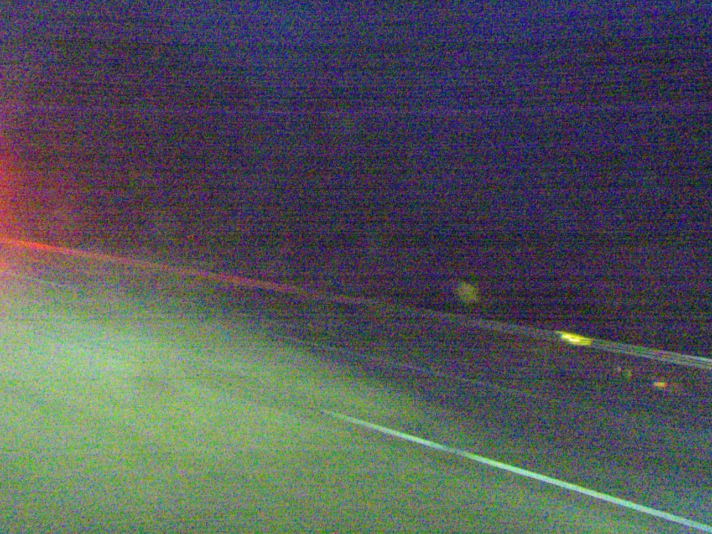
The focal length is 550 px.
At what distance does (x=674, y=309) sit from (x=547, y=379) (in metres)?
17.6

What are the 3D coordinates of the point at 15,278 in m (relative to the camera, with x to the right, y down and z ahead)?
(-9.57, 0.31, 14.86)

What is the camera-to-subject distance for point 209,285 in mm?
25112

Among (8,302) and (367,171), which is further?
(367,171)

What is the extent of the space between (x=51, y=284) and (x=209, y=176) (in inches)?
864

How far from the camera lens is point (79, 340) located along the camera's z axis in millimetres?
7599

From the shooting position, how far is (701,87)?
134 centimetres

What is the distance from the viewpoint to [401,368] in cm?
926

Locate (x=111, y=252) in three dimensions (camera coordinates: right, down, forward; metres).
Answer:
(-21.80, -1.24, 47.53)

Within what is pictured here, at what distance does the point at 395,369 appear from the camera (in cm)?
907

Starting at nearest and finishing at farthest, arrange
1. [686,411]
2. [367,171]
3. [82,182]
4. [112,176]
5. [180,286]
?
[686,411] → [180,286] → [367,171] → [112,176] → [82,182]

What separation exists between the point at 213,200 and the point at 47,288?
76.6 ft

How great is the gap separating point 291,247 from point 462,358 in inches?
906

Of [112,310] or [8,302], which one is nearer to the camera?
[8,302]

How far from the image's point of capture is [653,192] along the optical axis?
38658 mm

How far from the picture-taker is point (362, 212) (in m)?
30.2

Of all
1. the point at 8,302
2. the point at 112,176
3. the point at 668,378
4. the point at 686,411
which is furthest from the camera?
the point at 112,176

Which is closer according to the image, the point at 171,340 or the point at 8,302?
the point at 171,340

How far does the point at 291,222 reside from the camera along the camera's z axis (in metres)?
33.5

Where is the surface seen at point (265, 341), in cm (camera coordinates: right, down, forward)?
(-167, 132, 993)

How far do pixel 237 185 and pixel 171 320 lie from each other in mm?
21782

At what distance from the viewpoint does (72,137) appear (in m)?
50.7

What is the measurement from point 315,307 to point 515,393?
576 inches
